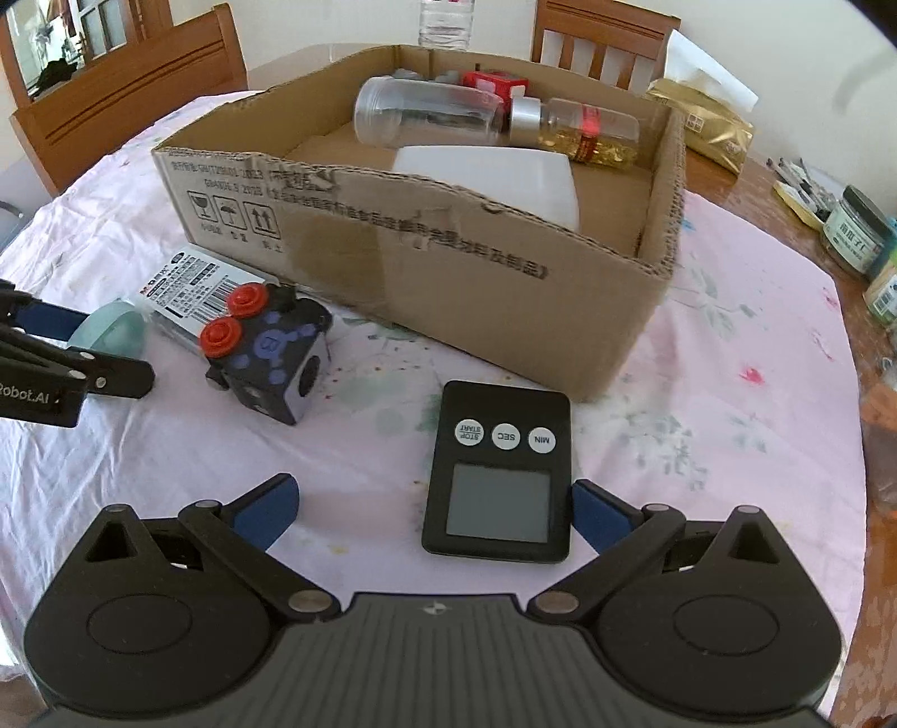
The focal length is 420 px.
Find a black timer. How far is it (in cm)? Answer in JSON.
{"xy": [499, 475], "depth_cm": 14.5}
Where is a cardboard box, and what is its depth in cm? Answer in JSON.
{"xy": [448, 262], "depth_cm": 13.6}
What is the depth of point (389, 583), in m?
0.131
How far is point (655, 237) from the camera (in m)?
0.142
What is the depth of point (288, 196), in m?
0.145
